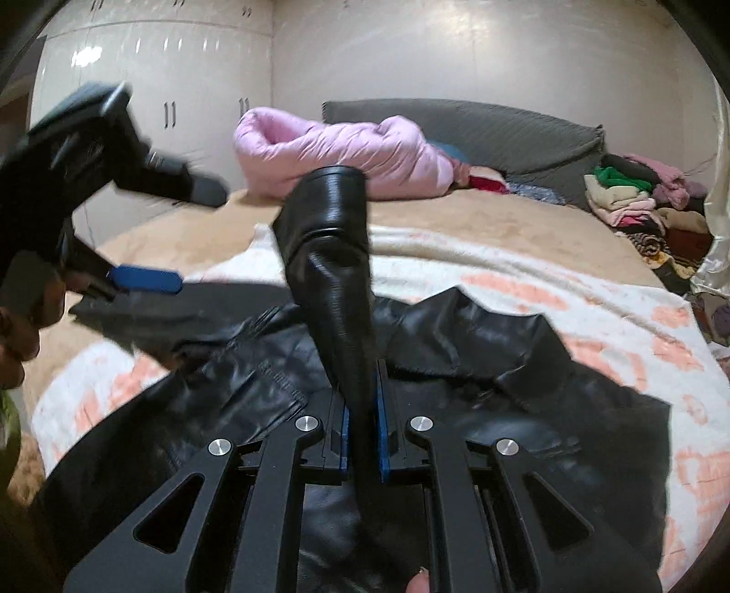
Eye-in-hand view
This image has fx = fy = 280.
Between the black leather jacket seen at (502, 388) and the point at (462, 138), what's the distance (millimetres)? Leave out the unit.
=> 1874
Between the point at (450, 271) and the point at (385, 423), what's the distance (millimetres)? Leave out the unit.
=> 401
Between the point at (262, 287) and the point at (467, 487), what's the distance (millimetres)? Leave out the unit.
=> 348
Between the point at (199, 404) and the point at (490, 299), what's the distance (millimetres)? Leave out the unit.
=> 379
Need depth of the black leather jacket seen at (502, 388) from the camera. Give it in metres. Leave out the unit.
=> 0.211
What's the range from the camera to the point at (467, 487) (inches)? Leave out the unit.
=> 2.0
